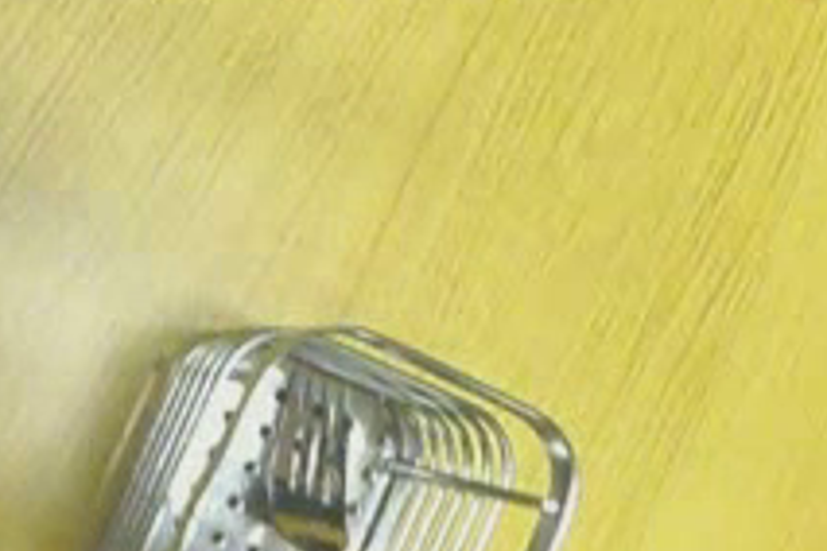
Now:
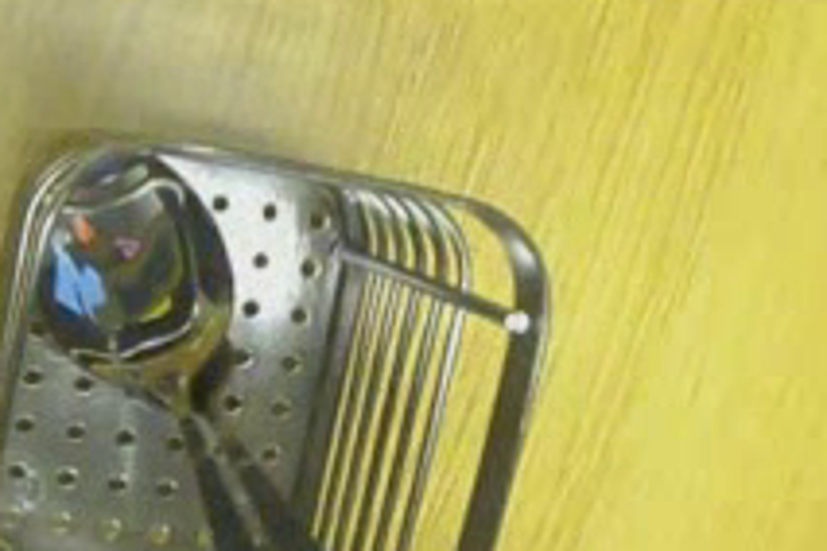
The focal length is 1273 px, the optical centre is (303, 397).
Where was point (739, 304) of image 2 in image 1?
[680, 545]
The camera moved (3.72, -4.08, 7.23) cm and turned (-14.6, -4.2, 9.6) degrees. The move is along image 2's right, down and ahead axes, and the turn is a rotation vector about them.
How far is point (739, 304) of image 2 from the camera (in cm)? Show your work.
In image 1: (680, 545)
Lens distortion: too large to triangulate
Depth ≈ 30.6 cm
